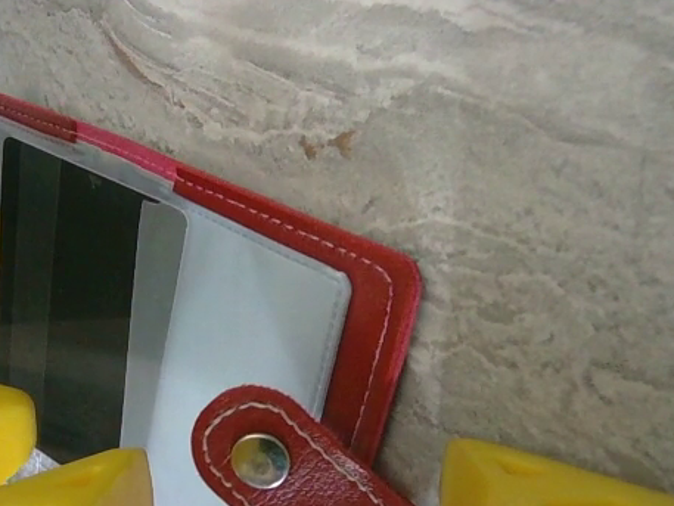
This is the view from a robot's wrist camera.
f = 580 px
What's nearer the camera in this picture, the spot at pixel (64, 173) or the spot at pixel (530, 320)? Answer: The spot at pixel (530, 320)
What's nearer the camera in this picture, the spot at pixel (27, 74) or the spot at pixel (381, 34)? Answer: The spot at pixel (381, 34)
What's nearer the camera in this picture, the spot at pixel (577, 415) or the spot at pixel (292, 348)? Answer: The spot at pixel (577, 415)
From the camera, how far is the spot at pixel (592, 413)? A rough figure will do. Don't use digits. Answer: Eight centimetres
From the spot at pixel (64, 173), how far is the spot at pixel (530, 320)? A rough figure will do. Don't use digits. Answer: Ten centimetres
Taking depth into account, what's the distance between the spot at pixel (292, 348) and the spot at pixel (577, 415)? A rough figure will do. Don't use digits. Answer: Five centimetres
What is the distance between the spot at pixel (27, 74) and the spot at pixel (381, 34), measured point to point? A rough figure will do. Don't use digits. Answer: Twelve centimetres
